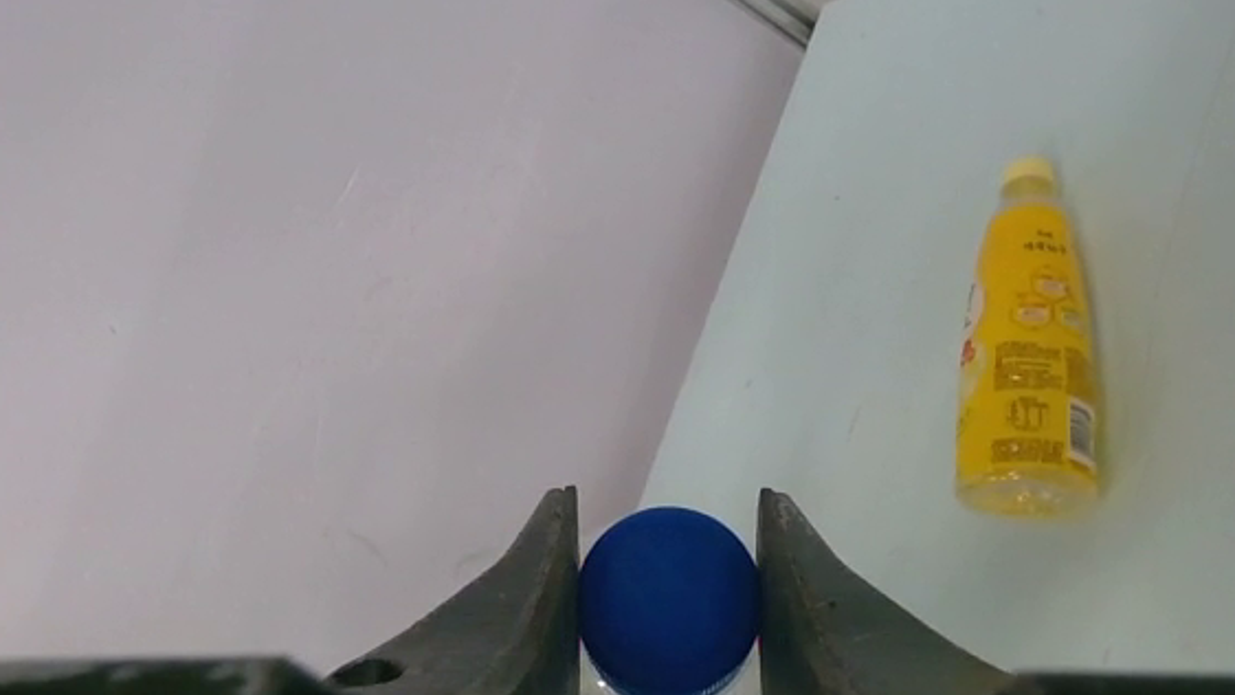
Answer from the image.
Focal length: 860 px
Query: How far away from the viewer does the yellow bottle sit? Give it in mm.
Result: 423
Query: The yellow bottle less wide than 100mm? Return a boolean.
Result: True
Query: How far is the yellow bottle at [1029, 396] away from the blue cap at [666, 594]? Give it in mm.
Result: 344
